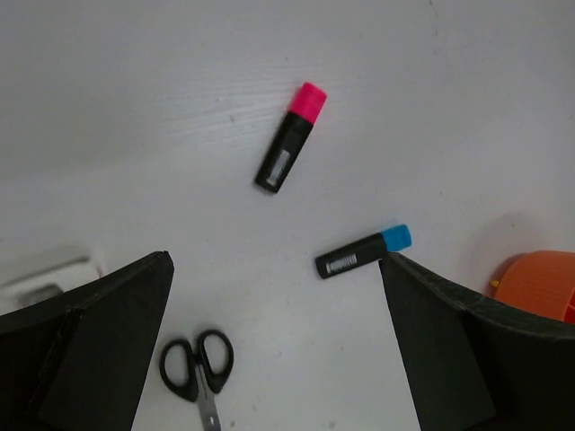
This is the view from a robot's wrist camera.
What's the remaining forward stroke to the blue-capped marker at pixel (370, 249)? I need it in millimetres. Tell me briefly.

The axial distance from the jaws to the blue-capped marker at pixel (370, 249) is 115 millimetres.

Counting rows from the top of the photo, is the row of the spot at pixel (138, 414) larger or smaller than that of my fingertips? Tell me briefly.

The row number is larger for the spot at pixel (138, 414).

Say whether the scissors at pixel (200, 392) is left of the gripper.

Yes.

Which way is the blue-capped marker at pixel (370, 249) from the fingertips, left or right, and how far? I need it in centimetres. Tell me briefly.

Taken left-right from the claw, the blue-capped marker at pixel (370, 249) is located 8.6 centimetres right.

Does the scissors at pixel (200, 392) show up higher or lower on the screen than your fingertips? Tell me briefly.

In the picture, the scissors at pixel (200, 392) appears lower than the fingertips.

